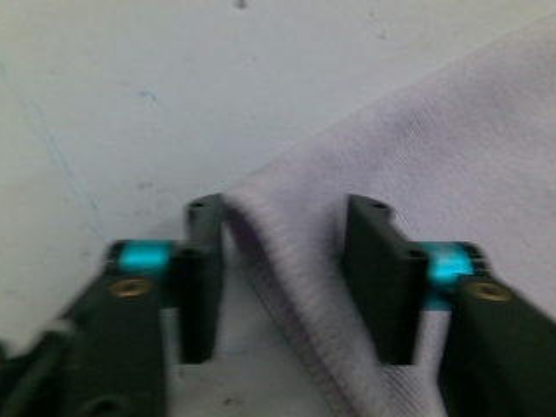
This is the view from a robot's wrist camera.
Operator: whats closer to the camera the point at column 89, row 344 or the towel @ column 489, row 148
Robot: the point at column 89, row 344
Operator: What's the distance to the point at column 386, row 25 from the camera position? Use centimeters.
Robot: 15.9 cm
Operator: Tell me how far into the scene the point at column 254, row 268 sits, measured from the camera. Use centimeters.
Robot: 9.0 cm
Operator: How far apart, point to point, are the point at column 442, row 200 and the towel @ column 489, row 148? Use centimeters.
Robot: 3.0 cm
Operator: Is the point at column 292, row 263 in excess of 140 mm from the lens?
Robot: no
